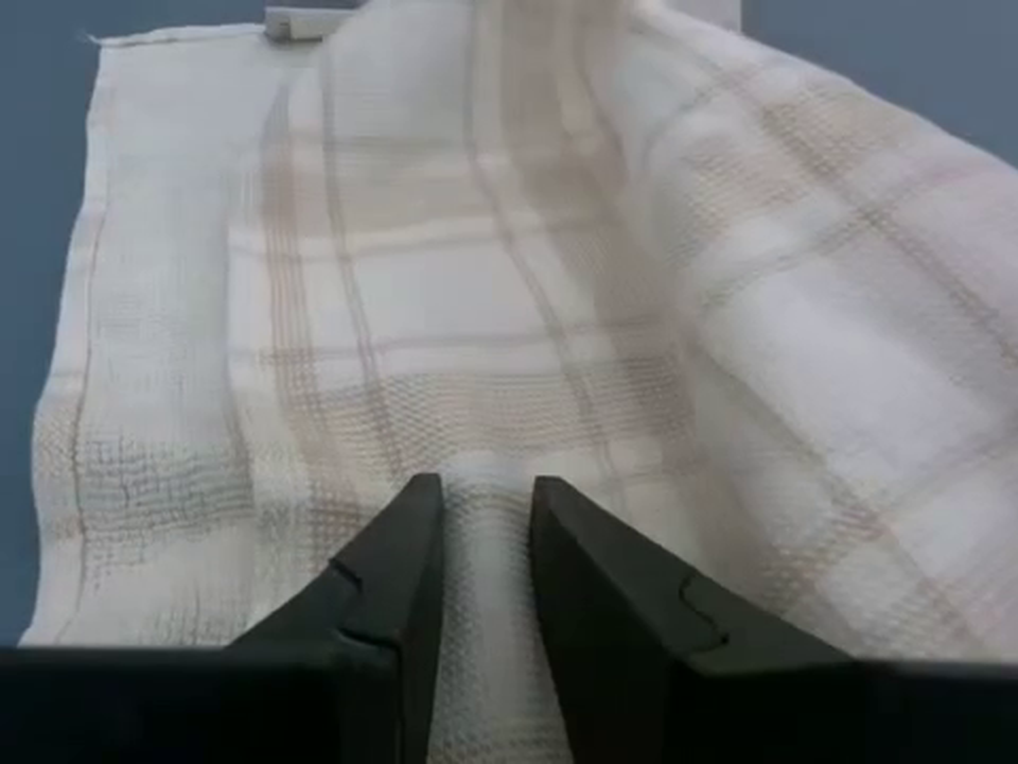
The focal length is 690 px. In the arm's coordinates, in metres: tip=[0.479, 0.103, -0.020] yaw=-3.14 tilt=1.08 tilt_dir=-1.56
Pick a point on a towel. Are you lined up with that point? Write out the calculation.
Towel: at (480, 508)
Where the gripper would land if it went straight down: (493, 502)
Gap right in the picture ≈ -0.002 m
Gap up in the picture ≈ -0.002 m
Picture right, in the arm's axes = (cos(yaw), sin(yaw)) = (cos(-3.14), sin(-3.14)) = (-1.000, -0.002)
Picture up, in the arm's axes = (-sin(yaw), cos(yaw)) = (0.002, -1.000)
Move = gap right * picture right + gap up * picture up = -0.002 * (-1.000, -0.002) + (-0.002) * (0.002, -1.000) = (0.002, 0.002) m
Target = tip + move = (0.479, 0.103) + (0.002, 0.002) = (0.481, 0.105) m
Length of the move = sqrt(0.002^2 + 0.002^2) = 0.003 m
Lined up (within 0.02 m)? 0.003 < 0.02, so yes
